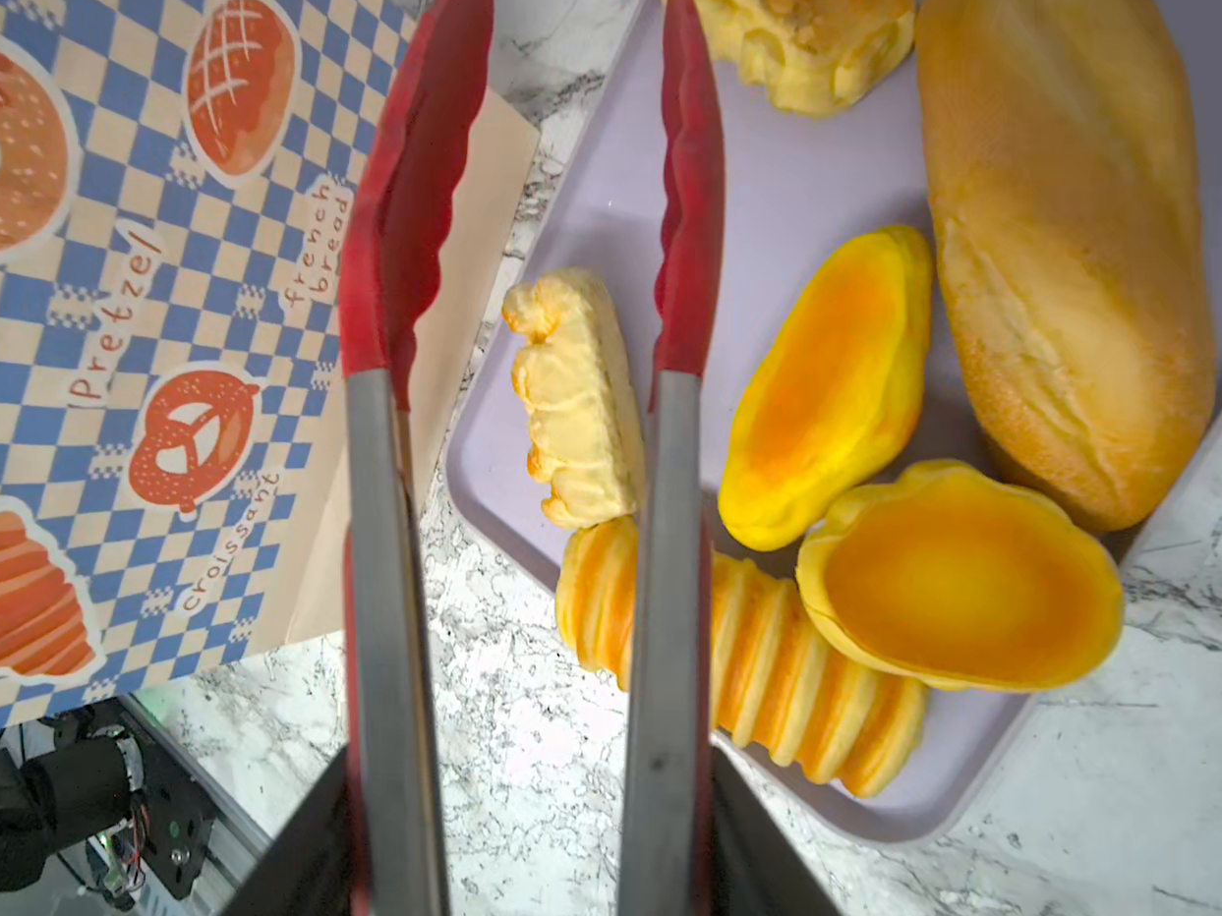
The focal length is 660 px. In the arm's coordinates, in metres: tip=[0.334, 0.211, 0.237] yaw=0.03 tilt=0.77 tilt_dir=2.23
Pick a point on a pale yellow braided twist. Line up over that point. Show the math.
Pale yellow braided twist: pixel (577, 401)
Going straight down, the gripper lands at: (526, 783)
Offset right in the image ~ -0.069 m, after correcting for the viewing angle (in raw pixels, the point is right of the landing spot)
Offset up in the image ~ 0.077 m
Image right, in the arm's axes = (cos(yaw), sin(yaw)) = (cos(0.03), sin(0.03)) = (1.000, 0.030)
Image up, in the arm's axes = (-sin(yaw), cos(yaw)) = (-0.030, 1.000)
Move = offset right * image right + offset up * image up = -0.069 * (1.000, 0.030) + 0.077 * (-0.030, 1.000) = (-0.071, 0.075) m
New position = tip + move = (0.334, 0.211) + (-0.071, 0.075) = (0.263, 0.286) m
Length of the move = sqrt((-0.071)**2 + 0.075**2) = 0.103 m
Lined up to begin with (within 0.02 m)? 0.103 >= 0.02, so no
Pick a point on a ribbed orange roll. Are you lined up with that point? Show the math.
Ribbed orange roll: pixel (793, 688)
Going straight down, the gripper lands at: (526, 783)
Offset right in the image ~ 0.010 m
Offset up in the image ~ -0.026 m, after correcting for the viewing angle (in raw pixels, the point is above the landing spot)
Image right, in the arm's axes = (cos(yaw), sin(yaw)) = (cos(0.03), sin(0.03)) = (1.000, 0.030)
Image up, in the arm's axes = (-sin(yaw), cos(yaw)) = (-0.030, 1.000)
Move = offset right * image right + offset up * image up = 0.010 * (1.000, 0.030) + (-0.026) * (-0.030, 1.000) = (0.011, -0.026) m
New position = tip + move = (0.334, 0.211) + (0.011, -0.026) = (0.345, 0.185) m
Length of the move = sqrt(0.011**2 + (-0.026)**2) = 0.028 m
Lined up (within 0.02 m)? 0.028 >= 0.02, so no
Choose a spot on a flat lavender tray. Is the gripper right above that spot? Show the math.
Flat lavender tray: pixel (793, 177)
Going straight down, the gripper lands at: (526, 783)
Offset right in the image ~ 0.015 m
Offset up in the image ~ 0.171 m
Image right, in the arm's axes = (cos(yaw), sin(yaw)) = (cos(0.03), sin(0.03)) = (1.000, 0.030)
Image up, in the arm's axes = (-sin(yaw), cos(yaw)) = (-0.030, 1.000)
Move = offset right * image right + offset up * image up = 0.015 * (1.000, 0.030) + 0.171 * (-0.030, 1.000) = (0.010, 0.171) m
New position = tip + move = (0.334, 0.211) + (0.010, 0.171) = (0.344, 0.382) m
Length of the move = sqrt(0.010**2 + 0.171**2) = 0.171 m
Lined up (within 0.02 m)? 0.171 >= 0.02, so no
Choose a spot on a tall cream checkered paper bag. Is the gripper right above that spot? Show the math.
Tall cream checkered paper bag: pixel (27, 300)
Going straight down, the gripper lands at: (526, 783)
Offset right in the image ~ -0.163 m
Offset up in the image ~ 0.091 m
Image right, in the arm's axes = (cos(yaw), sin(yaw)) = (cos(0.03), sin(0.03)) = (1.000, 0.030)
Image up, in the arm's axes = (-sin(yaw), cos(yaw)) = (-0.030, 1.000)
Move = offset right * image right + offset up * image up = -0.163 * (1.000, 0.030) + 0.091 * (-0.030, 1.000) = (-0.166, 0.086) m
New position = tip + move = (0.334, 0.211) + (-0.166, 0.086) = (0.168, 0.297) m
Length of the move = sqrt((-0.166)**2 + 0.086**2) = 0.187 m
Lined up (within 0.02 m)? 0.187 >= 0.02, so no
